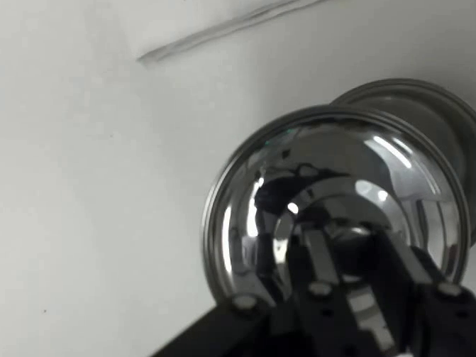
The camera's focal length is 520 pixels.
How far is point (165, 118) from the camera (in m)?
0.298
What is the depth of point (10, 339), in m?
0.339
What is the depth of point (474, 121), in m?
0.242
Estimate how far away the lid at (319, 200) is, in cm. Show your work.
True size ~ 9.2 cm
Endpoints: (204, 214), (458, 185)
Size in pixels = sqrt((458 - 204)**2 + (214 - 185)**2) = 256 px
Depth = focal length * true size / size in pixels = 520 * 9.2 / 256 = 18.7 cm
